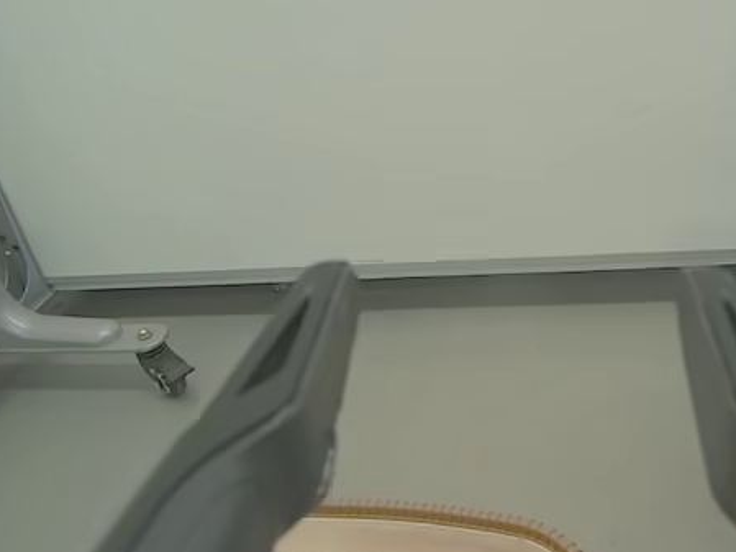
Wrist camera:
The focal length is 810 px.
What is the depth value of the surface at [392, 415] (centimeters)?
~85.6 centimeters

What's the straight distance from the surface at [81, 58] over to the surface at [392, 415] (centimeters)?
~51.3 centimeters

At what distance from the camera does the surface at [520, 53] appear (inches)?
~30.8 inches

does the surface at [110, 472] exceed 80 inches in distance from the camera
no

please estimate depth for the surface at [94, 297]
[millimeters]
~1140 millimeters

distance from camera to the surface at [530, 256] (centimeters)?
~90.7 centimeters

